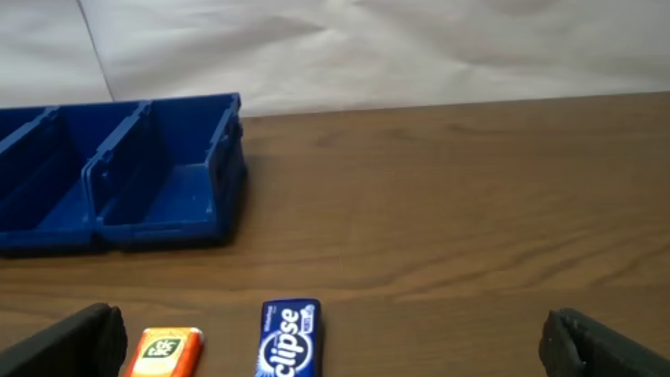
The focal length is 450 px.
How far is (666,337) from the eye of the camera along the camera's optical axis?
28.3 cm

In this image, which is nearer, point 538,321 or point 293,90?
point 538,321

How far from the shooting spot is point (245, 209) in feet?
1.403

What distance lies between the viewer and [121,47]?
1.772 ft

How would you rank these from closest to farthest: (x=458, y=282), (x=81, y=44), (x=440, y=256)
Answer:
(x=458, y=282) < (x=440, y=256) < (x=81, y=44)

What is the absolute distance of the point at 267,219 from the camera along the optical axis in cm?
41.3

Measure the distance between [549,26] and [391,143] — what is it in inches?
9.81

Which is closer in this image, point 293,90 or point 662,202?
point 662,202

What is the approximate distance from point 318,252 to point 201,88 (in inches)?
12.32

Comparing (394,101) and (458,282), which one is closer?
(458,282)

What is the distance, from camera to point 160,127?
0.465 metres

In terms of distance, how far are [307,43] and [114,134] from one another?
25.5 centimetres

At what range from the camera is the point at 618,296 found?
31.4cm

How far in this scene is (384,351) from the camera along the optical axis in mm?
287

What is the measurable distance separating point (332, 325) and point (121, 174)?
22.3 cm

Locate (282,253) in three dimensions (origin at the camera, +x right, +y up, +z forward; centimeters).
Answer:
(-4.2, -5.3, 37.1)

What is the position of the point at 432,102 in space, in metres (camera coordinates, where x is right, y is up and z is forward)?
(0.130, 0.115, 0.594)

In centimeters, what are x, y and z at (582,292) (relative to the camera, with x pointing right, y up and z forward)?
(17.5, -7.3, 31.9)

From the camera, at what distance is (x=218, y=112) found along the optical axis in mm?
464

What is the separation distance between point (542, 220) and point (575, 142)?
0.170 m

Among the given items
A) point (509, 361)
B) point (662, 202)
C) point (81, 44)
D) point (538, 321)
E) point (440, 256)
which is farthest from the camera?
point (81, 44)

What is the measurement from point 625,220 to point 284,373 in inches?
12.39

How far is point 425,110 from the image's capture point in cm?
59.8
